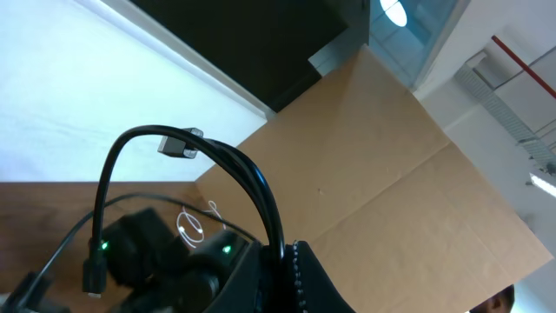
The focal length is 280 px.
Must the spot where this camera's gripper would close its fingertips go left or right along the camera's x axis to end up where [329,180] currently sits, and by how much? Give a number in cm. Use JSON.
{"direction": "right", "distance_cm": 16.2}

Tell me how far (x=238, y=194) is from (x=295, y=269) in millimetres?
948

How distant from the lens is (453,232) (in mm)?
827

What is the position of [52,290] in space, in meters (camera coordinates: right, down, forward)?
(-0.360, 0.212, 0.442)

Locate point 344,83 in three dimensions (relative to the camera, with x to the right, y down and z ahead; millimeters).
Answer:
(210, -240, 919)

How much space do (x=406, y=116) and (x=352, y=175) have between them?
24.4cm

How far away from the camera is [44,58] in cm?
36.0

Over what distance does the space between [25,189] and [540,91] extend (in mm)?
3479

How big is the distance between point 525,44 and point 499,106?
61.8 cm

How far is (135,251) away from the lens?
0.955ft

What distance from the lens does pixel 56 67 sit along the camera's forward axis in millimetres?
379

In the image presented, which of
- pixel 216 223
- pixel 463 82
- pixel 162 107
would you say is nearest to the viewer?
pixel 162 107

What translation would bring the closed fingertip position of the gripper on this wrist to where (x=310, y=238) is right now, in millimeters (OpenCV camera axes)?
(101, 233, 827)

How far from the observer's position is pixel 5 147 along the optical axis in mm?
427

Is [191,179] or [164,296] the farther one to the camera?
[191,179]

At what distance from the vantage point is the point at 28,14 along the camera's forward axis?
0.31m

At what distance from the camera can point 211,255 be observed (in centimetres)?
27.2

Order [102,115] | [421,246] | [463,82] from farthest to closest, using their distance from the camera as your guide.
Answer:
[463,82] → [421,246] → [102,115]

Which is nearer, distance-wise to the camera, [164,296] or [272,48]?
[164,296]

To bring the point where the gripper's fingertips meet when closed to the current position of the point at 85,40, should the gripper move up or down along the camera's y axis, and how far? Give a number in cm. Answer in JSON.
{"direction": "up", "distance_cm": 19.0}

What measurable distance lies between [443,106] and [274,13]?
3.06 m

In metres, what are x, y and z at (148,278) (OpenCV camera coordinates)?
(-0.136, 0.126, 0.290)

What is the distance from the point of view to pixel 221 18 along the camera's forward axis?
57.3cm

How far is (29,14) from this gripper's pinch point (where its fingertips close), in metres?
0.41

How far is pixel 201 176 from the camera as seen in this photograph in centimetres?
104.8

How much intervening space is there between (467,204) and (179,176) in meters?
0.89

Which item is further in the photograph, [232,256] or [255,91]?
[255,91]
